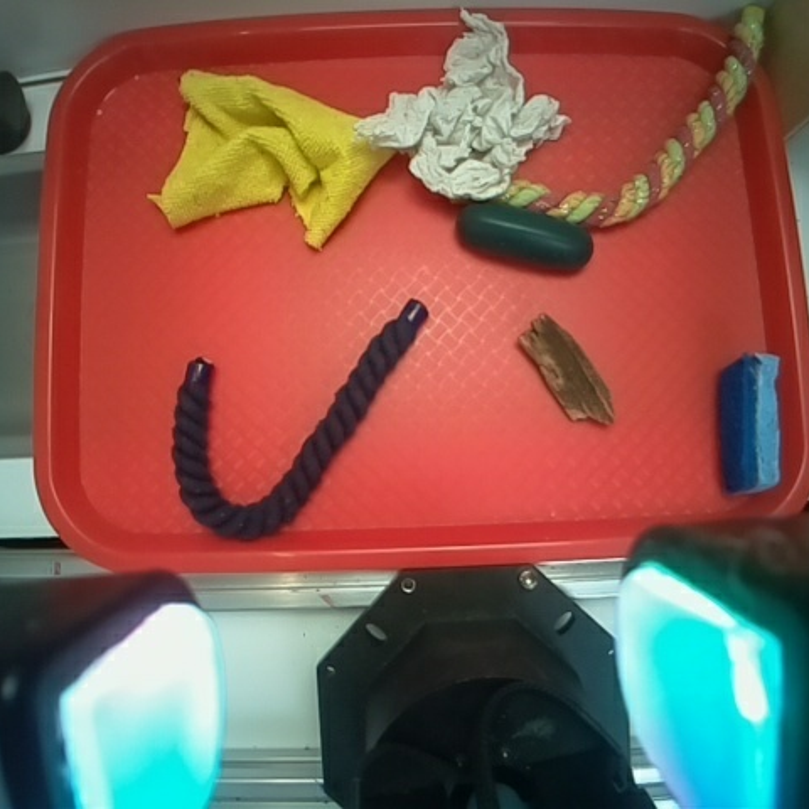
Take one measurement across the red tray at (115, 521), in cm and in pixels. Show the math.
Real size ≈ 40.4 cm
Edges: (37, 301), (802, 279)
Apparent size = √((802 − 37)² + (301 − 279)²) = 765 px
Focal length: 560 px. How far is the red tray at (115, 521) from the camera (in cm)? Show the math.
Distance = focal length × real size ÷ apparent size = 560 × 40.4 ÷ 765 = 29.6 cm
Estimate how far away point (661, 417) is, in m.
0.290
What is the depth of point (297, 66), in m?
0.303
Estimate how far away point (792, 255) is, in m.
0.285
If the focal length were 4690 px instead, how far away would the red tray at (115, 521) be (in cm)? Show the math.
Distance = focal length × real size ÷ apparent size = 4690 × 40.4 ÷ 765 = 247.7 cm
